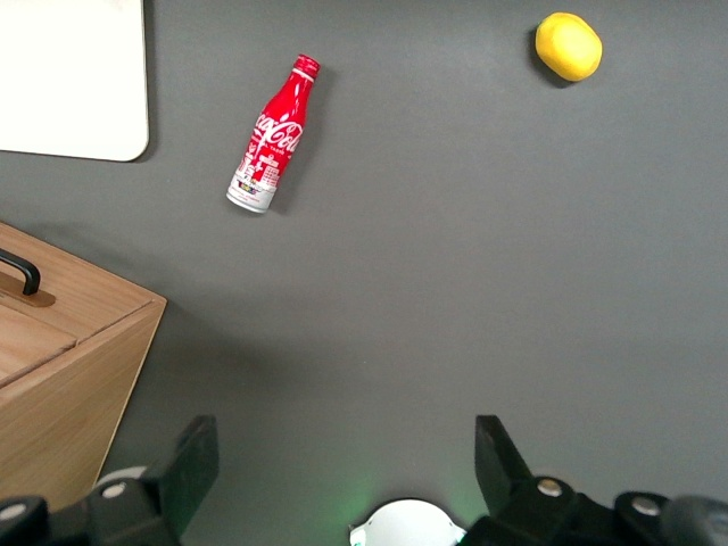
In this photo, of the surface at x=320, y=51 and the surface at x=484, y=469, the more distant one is the surface at x=320, y=51.
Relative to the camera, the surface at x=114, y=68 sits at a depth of 52.1 cm.
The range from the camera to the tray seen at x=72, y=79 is 52.7 cm.
